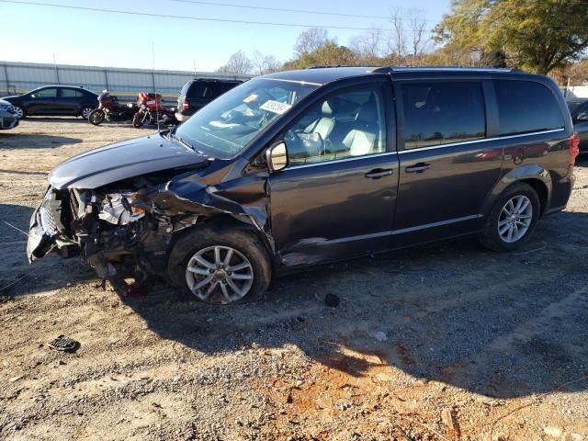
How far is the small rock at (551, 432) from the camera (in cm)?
277.9
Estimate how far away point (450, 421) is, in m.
2.840
